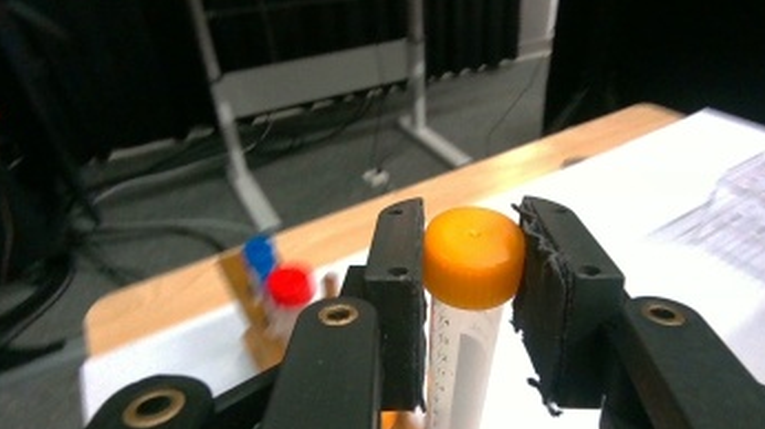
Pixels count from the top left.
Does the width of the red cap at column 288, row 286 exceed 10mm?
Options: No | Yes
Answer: Yes
